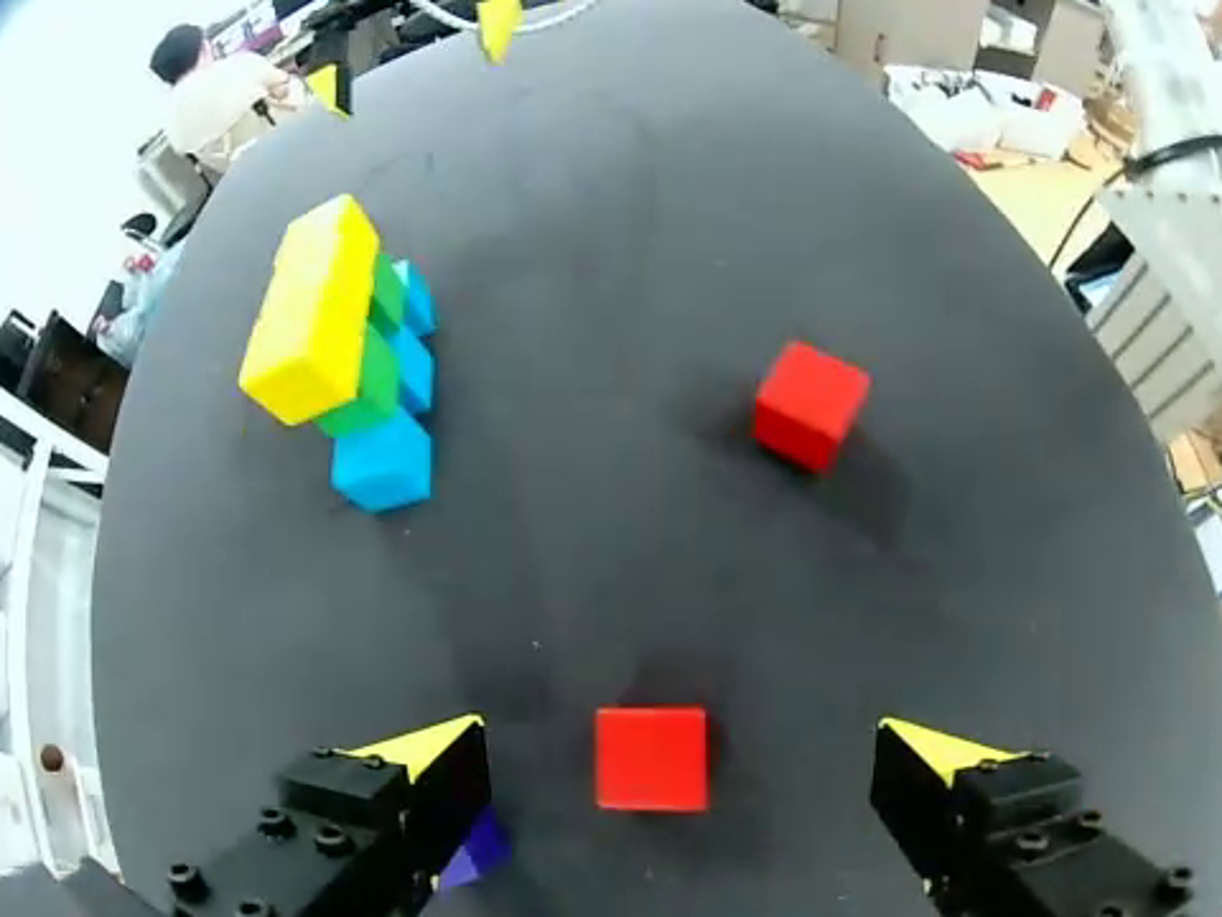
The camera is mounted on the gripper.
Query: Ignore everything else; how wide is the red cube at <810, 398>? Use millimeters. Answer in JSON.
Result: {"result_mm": 32}
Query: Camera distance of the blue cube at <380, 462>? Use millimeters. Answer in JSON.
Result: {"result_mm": 180}
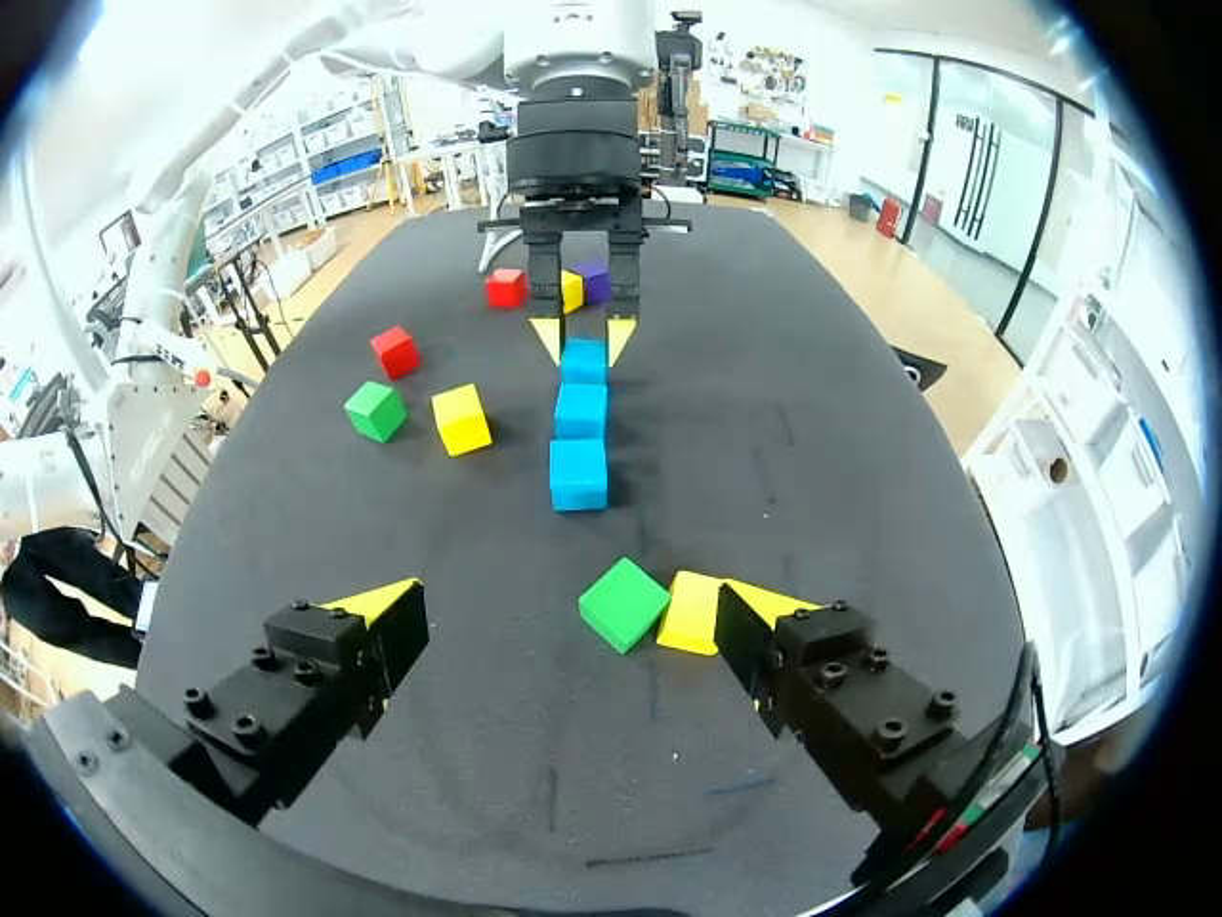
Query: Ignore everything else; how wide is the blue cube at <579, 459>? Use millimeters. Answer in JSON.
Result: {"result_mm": 29}
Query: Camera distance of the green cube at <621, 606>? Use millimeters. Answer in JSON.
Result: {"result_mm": 165}
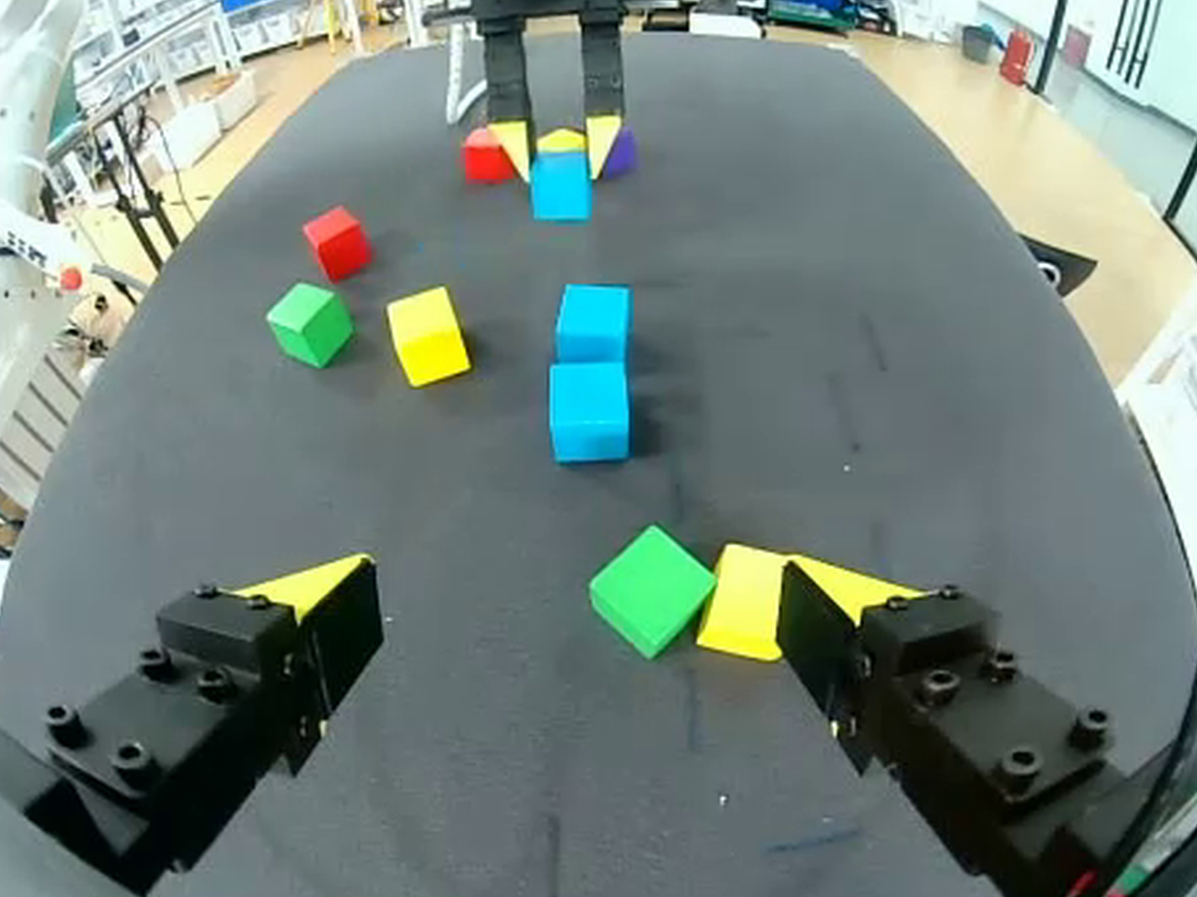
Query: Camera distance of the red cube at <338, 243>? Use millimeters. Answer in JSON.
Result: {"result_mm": 299}
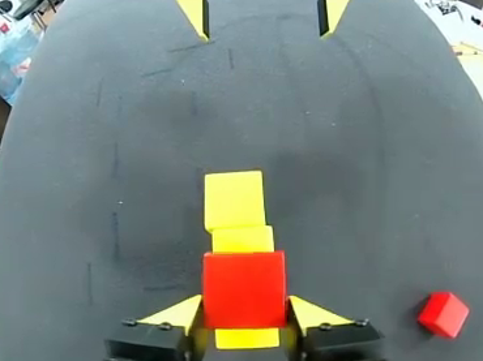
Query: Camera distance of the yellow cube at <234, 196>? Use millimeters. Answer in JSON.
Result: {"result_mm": 142}
